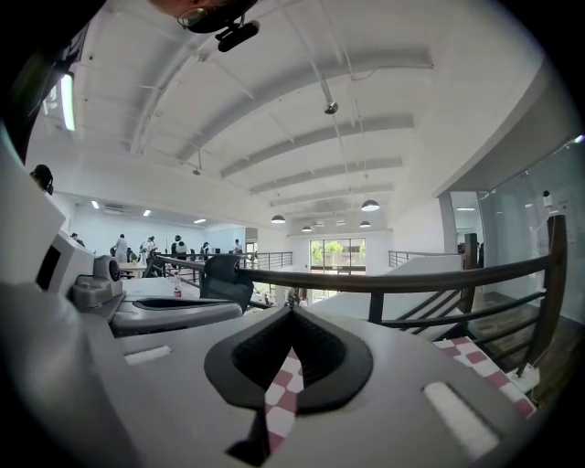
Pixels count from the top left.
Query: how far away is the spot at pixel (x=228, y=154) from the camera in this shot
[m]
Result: Roughly 3.30 meters.
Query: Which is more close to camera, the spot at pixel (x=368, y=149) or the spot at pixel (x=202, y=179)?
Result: The spot at pixel (x=368, y=149) is closer to the camera.
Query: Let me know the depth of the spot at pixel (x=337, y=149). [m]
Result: About 3.10 meters.
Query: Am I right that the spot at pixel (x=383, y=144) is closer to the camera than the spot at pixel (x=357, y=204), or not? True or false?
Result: true
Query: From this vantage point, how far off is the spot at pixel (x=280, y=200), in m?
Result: I'd estimate 5.80 meters.
